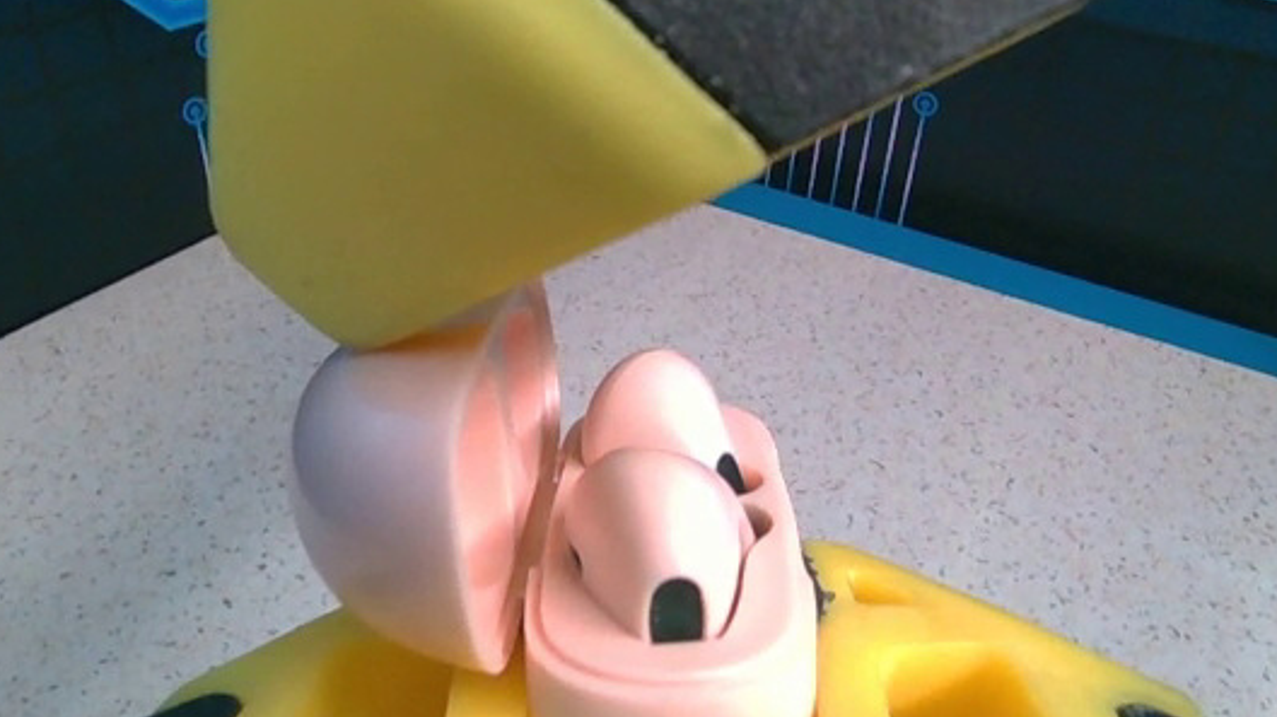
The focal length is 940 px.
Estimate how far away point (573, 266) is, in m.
0.617
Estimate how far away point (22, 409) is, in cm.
47.0
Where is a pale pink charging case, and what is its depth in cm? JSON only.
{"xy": [674, 703], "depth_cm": 5.5}
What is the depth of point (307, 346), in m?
0.528
